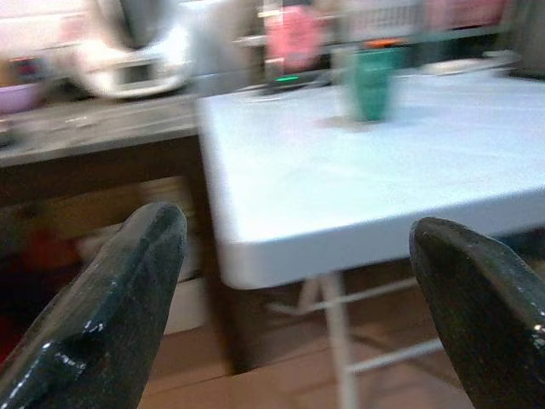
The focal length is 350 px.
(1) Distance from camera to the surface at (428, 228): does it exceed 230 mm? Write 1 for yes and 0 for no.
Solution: 0
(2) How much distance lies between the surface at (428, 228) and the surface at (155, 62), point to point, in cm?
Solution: approximately 98.3 cm
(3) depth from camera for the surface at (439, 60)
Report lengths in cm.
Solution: approximately 93.3 cm
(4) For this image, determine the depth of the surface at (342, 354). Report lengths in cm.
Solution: approximately 76.6 cm
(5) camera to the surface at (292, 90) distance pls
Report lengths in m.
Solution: approximately 0.836 m
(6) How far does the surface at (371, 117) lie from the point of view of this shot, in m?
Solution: approximately 0.484 m
